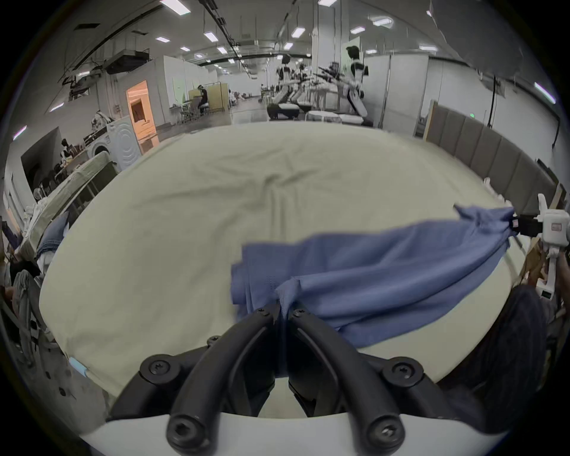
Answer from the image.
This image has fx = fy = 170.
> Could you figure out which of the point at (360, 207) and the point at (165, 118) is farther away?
The point at (165, 118), by depth.
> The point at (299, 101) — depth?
Its depth is about 4.09 meters.
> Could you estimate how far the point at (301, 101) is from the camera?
Close to 4.05 meters.
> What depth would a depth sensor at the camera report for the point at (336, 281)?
Looks like 0.14 meters.
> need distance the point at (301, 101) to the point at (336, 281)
The distance is about 5.47 meters.
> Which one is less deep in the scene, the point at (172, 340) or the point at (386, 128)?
The point at (172, 340) is nearer.
